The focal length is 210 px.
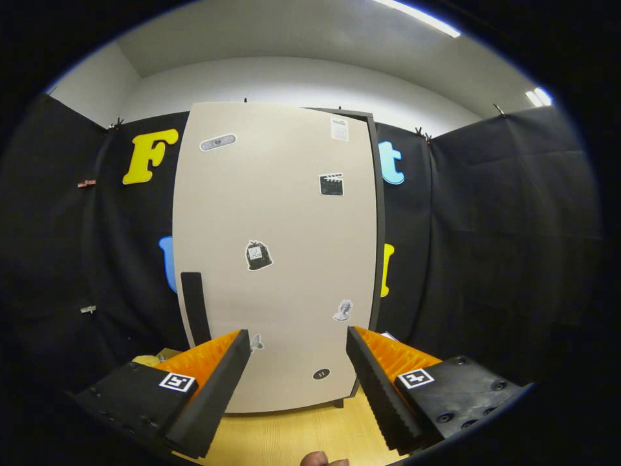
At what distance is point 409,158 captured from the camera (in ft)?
3.649

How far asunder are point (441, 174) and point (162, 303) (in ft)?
5.483

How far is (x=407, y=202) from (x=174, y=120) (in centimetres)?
131.7

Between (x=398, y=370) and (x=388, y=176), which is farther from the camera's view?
(x=388, y=176)

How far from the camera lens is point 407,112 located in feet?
3.648

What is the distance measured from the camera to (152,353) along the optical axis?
64.8 cm

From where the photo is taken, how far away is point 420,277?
109.5cm

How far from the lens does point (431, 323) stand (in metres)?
1.026

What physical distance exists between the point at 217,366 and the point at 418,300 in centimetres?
128.9

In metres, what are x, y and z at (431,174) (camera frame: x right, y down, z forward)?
(0.760, -0.423, 1.125)

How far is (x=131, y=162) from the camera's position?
2.204 feet

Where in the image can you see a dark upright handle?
[194, 309]

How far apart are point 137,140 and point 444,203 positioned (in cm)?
170.1

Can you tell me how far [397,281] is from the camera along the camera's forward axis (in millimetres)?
1078

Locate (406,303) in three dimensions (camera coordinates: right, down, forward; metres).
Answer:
(0.567, 0.460, 1.086)

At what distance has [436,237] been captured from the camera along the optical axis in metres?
1.087

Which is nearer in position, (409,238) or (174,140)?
(174,140)
